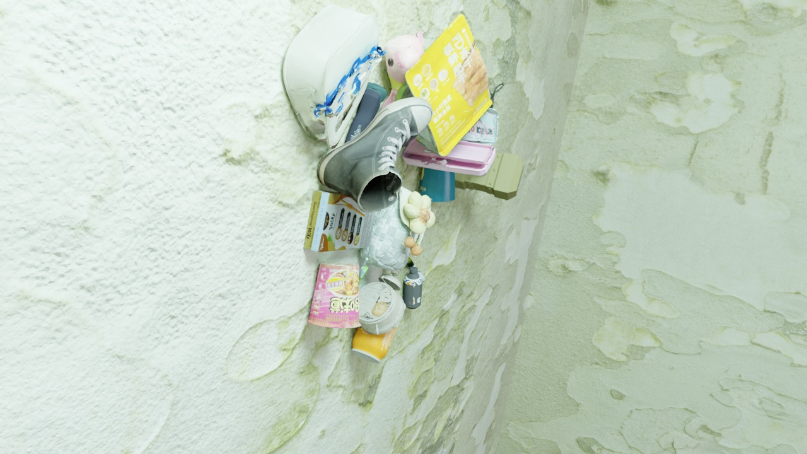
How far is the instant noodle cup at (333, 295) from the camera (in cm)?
104.2
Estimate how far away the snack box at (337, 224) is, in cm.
105.8
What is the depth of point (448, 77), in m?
1.036
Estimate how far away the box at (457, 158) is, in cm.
123.0
